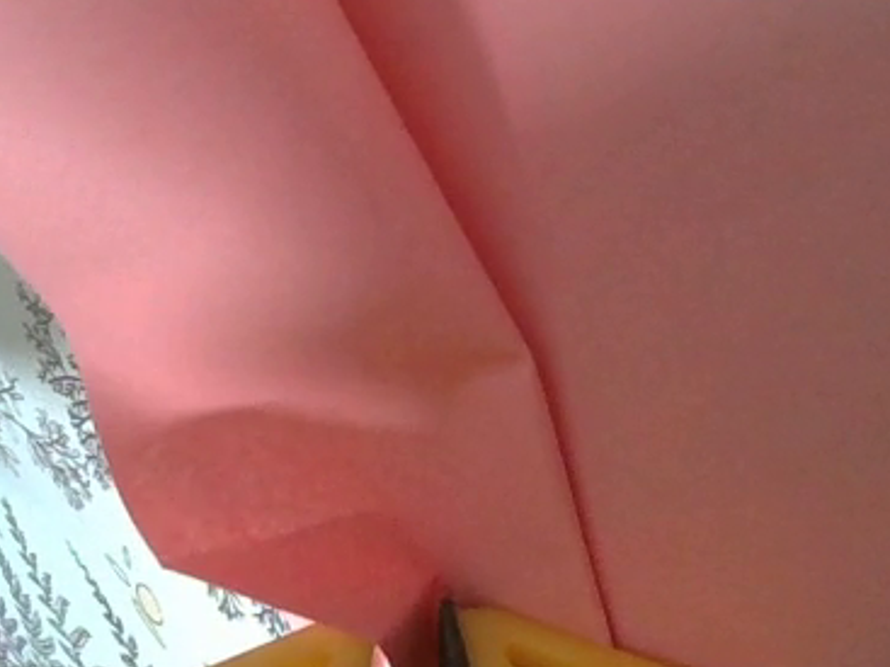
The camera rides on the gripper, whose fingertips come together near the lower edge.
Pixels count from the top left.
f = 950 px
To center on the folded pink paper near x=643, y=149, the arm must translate right.
